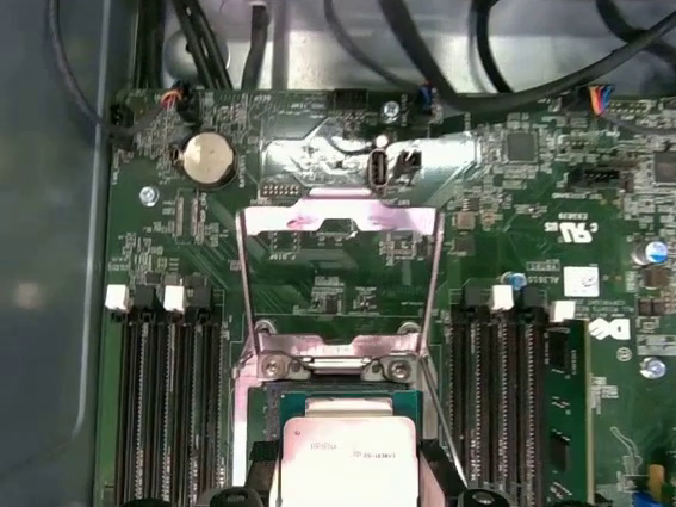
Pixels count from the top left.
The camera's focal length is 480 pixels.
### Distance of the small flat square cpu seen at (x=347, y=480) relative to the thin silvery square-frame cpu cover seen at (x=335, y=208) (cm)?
~8.5 centimeters

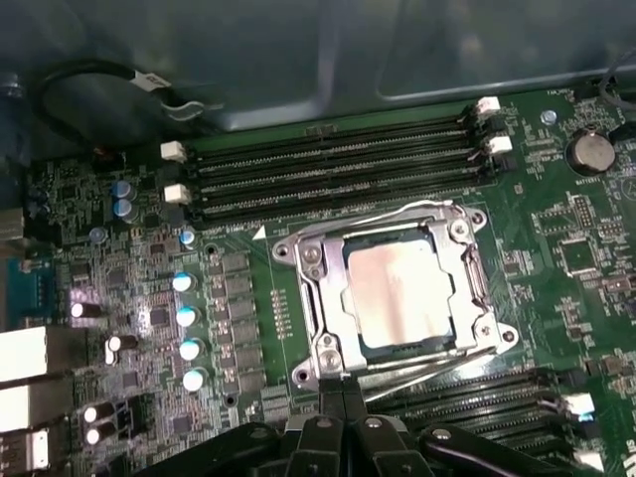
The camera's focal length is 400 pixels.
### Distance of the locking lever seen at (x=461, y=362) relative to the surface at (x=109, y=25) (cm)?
~18.4 centimeters

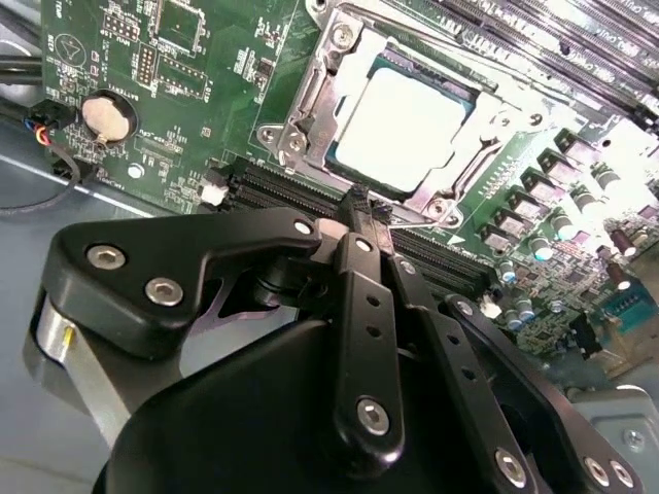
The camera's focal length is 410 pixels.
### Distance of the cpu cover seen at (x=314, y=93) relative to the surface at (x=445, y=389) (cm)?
~12.1 centimeters

